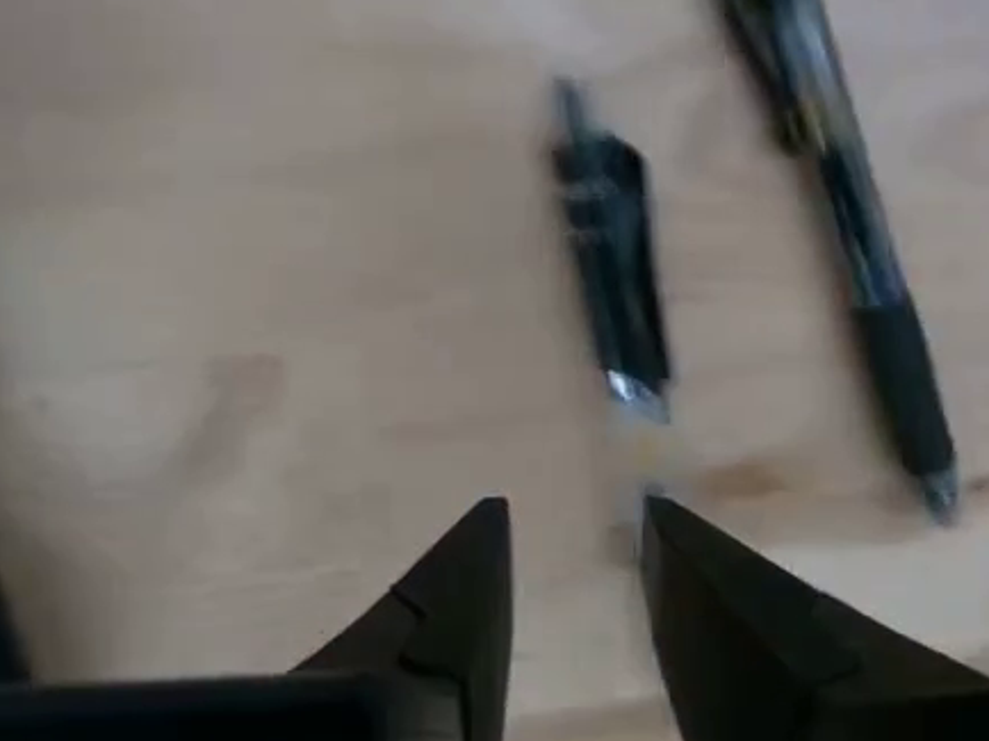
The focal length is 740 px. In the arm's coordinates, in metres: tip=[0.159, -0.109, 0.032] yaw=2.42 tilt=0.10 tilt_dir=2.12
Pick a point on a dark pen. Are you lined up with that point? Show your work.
Dark pen: pixel (762, 33)
Where the gripper would land: (541, 412)
Gap right in the image ~ 0.037 m
Gap up in the image ~ 0.070 m
Image right, in the arm's axes = (cos(yaw), sin(yaw)) = (cos(2.42), sin(2.42)) = (-0.751, 0.661)
Image up, in the arm's axes = (-sin(yaw), cos(yaw)) = (-0.661, -0.751)
Move = gap right * image right + gap up * image up = 0.037 * (-0.751, 0.661) + 0.070 * (-0.661, -0.751) = (-0.074, -0.028) m
New position = tip + move = (0.159, -0.109) + (-0.074, -0.028) = (0.085, -0.137) m
Distance to move = sqrt((-0.074)**2 + (-0.028)**2) = 0.079 m
Lined up (within 0.02 m)? 0.079 >= 0.02, so no
